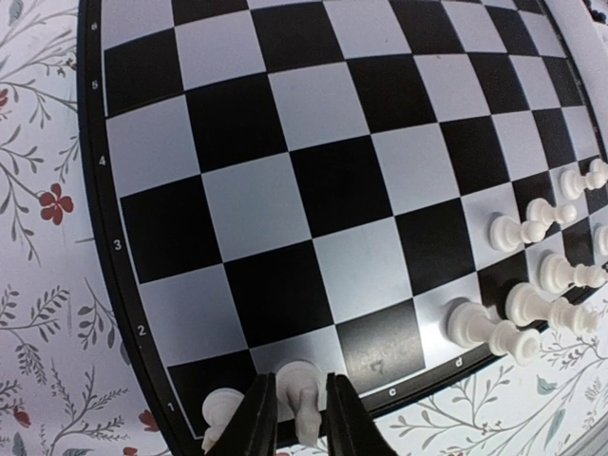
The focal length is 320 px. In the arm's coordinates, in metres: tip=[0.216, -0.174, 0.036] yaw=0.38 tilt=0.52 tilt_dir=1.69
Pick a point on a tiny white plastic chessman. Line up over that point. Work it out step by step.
Tiny white plastic chessman: at (300, 380)
Spot straight below the gripper: (302, 387)
Offset right in the image: about 0.001 m
Offset up in the image: about -0.001 m
Image right, in the arm's axes = (cos(yaw), sin(yaw)) = (cos(0.38), sin(0.38)) = (0.929, 0.371)
Image up, in the arm's axes = (-sin(yaw), cos(yaw)) = (-0.371, 0.929)
Move = offset right * image right + offset up * image up = 0.001 * (0.929, 0.371) + (-0.001) * (-0.371, 0.929) = (0.001, -0.001) m
Target = tip + move = (0.216, -0.174) + (0.001, -0.001) = (0.217, -0.175) m
Distance to move = sqrt(0.001^2 + (-0.001)^2) = 0.001 m
Lined up before the move (within 0.02 m)? 0.001 < 0.02, so yes
